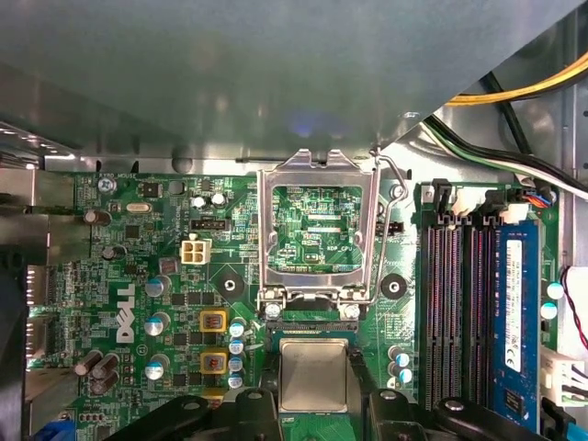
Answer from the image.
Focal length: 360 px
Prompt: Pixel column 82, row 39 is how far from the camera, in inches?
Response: 2.5 inches

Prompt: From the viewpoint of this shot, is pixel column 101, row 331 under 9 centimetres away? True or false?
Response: false

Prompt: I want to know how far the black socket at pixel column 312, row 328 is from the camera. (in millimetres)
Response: 162 millimetres

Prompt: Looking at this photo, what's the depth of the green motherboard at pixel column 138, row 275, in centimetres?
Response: 16.3 centimetres

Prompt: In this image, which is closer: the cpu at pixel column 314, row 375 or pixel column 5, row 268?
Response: pixel column 5, row 268

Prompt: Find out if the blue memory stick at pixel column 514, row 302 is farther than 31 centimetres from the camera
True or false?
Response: false

